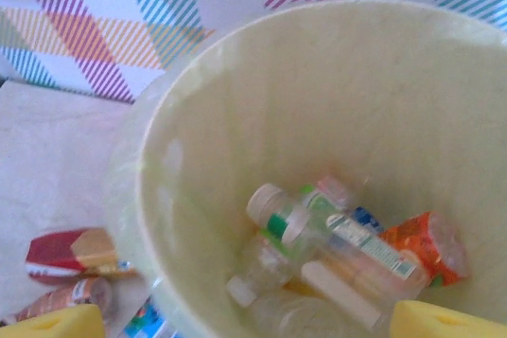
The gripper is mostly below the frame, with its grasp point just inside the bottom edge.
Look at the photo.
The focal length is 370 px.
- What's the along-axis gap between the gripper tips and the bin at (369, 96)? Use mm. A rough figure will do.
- approximately 249mm
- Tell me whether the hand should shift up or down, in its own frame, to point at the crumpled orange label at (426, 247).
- down
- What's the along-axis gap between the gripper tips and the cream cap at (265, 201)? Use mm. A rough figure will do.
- approximately 241mm
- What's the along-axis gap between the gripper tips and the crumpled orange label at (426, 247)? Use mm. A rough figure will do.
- approximately 183mm
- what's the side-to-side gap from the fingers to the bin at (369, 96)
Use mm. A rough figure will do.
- right by 108mm
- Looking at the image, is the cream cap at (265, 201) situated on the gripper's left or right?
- right
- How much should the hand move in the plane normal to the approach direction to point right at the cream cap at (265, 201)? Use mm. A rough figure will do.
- right by 22mm and down by 99mm
